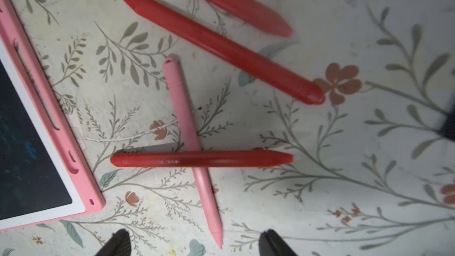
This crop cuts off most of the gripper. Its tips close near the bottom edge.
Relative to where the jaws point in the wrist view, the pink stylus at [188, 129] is 4 centimetres up.
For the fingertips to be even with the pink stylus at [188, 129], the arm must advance 4 centimetres.
